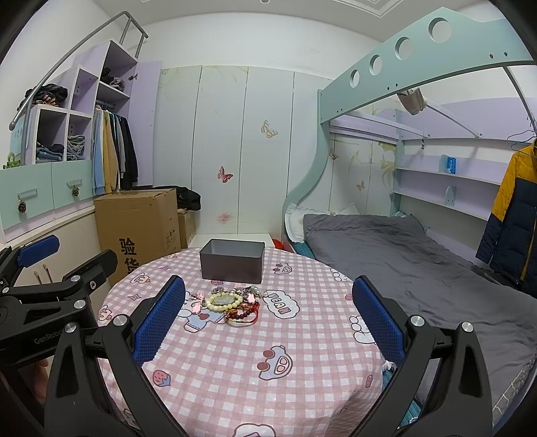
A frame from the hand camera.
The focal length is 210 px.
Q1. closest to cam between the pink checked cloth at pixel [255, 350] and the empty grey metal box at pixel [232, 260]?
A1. the pink checked cloth

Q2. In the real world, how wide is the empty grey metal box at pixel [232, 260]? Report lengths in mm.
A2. 144 mm

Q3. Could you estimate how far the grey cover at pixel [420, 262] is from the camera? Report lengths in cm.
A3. 89.9 cm

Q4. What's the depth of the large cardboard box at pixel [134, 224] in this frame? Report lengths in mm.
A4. 915 mm

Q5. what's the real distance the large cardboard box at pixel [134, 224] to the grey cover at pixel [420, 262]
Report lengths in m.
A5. 1.538 m

